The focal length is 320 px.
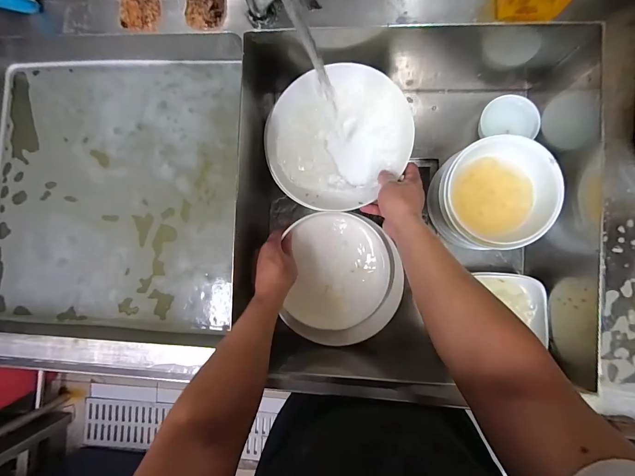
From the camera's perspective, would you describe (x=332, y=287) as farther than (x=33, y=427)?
No

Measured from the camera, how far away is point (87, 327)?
62.3 centimetres

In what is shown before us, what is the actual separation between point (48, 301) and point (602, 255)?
932 mm

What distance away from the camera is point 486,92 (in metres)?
0.69

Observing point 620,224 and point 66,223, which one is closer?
point 620,224

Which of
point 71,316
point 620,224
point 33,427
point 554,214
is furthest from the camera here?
point 33,427

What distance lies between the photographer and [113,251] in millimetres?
612

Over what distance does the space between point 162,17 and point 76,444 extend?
1771mm

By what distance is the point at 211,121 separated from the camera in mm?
602

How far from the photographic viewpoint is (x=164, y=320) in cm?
58.4

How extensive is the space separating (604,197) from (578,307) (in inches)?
6.65

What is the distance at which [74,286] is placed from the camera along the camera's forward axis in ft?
1.99

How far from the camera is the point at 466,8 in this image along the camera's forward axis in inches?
19.81

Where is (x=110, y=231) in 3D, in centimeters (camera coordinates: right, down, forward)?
(-39.5, -1.2, 61.7)

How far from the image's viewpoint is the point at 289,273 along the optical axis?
54.7 centimetres

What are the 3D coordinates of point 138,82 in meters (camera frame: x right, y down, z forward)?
(-0.343, -0.298, 0.618)

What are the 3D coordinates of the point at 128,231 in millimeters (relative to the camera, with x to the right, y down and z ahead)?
(-358, -12, 611)

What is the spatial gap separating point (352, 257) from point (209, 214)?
0.28 metres

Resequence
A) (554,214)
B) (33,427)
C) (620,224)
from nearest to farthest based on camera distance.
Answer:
(620,224) < (554,214) < (33,427)

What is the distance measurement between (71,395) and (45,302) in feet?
4.02

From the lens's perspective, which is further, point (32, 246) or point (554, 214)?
point (32, 246)

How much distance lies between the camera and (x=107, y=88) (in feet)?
2.03

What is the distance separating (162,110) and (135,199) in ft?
0.58
